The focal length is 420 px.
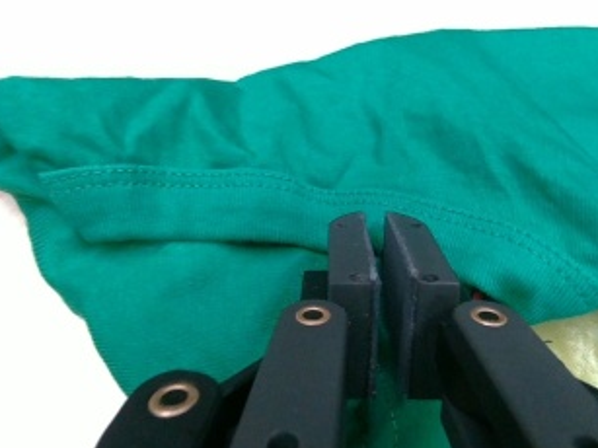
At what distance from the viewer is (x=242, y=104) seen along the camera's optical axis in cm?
14.3

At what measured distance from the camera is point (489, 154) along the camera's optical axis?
0.124 metres

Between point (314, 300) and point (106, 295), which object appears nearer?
point (314, 300)

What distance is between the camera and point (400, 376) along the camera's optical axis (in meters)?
0.082

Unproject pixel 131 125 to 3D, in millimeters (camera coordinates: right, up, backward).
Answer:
(-48, 28, -127)

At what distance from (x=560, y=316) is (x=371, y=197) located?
2.16 inches

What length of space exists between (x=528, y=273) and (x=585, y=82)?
0.357 feet

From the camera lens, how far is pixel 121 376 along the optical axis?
9.5cm

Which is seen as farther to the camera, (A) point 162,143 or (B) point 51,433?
(A) point 162,143

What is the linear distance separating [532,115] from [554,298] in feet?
0.250

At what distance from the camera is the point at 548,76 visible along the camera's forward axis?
0.157m

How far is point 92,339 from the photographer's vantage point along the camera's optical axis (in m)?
0.104

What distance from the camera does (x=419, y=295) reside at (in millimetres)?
75

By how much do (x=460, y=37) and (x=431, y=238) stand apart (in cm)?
11.5

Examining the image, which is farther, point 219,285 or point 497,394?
point 219,285

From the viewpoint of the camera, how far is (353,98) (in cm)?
14.8

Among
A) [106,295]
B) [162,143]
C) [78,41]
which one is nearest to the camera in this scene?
[106,295]

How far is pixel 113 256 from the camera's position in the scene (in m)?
0.101

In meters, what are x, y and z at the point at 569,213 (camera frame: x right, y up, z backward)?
(0.073, 0.003, -0.108)

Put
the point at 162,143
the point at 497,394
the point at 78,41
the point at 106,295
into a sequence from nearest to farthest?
1. the point at 497,394
2. the point at 106,295
3. the point at 162,143
4. the point at 78,41

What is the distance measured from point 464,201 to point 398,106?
0.153 ft

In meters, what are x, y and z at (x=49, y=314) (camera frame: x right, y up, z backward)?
(-0.063, -0.023, -0.112)

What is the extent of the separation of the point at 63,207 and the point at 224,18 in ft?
0.372
